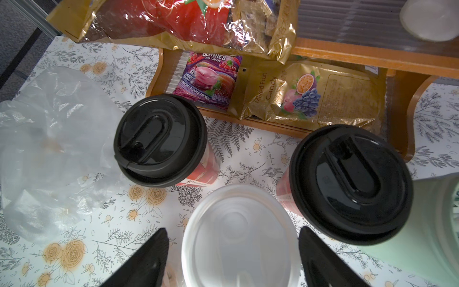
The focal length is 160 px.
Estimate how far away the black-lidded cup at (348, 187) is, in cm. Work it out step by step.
Actual span: about 8.0 cm
Edges: (321, 230), (381, 138)
Span in pixels = sqrt((381 - 321)^2 + (230 - 138)^2) = 110 px
Distance from the camera = focal length * actual span / span in pixels = 160 * 8.0 / 110 = 11.6 cm
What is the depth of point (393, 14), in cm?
19.3
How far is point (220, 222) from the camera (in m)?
0.117
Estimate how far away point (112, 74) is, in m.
0.413
